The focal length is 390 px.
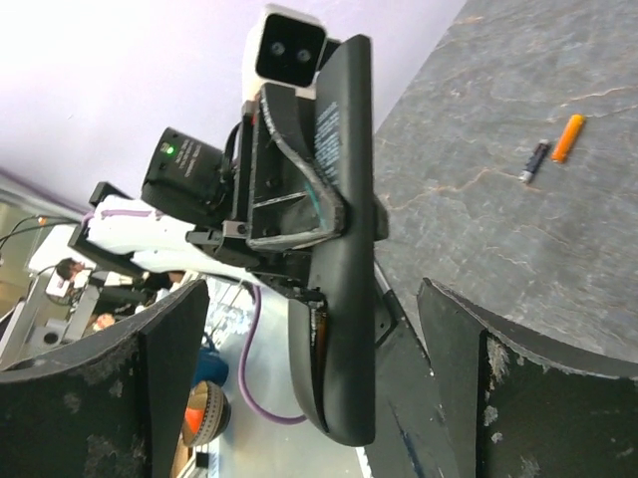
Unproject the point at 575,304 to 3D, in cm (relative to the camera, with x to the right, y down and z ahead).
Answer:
(19.2, 4.8, 28.7)

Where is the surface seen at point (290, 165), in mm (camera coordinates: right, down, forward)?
(-15, -42, 223)

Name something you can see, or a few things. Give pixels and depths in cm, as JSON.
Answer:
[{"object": "darker battery", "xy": [533, 162], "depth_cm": 35.9}, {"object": "orange battery", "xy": [568, 137], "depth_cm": 33.6}]

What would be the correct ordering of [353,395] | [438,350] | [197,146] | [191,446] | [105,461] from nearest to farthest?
1. [105,461]
2. [438,350]
3. [353,395]
4. [197,146]
5. [191,446]

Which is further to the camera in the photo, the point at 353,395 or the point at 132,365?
the point at 353,395

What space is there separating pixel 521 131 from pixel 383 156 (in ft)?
0.789

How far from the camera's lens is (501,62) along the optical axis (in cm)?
45.8

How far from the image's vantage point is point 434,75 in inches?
22.69

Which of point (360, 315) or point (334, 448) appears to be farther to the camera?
point (334, 448)

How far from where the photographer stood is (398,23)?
0.626 meters

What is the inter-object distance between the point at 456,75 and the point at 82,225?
0.522 meters

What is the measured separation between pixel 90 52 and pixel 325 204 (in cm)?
57.8

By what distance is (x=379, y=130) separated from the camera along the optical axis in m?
0.655

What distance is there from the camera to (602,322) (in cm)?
26.8

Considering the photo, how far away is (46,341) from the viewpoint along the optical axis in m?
0.722

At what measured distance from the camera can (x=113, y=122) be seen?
0.624m

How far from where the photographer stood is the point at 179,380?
0.386 feet
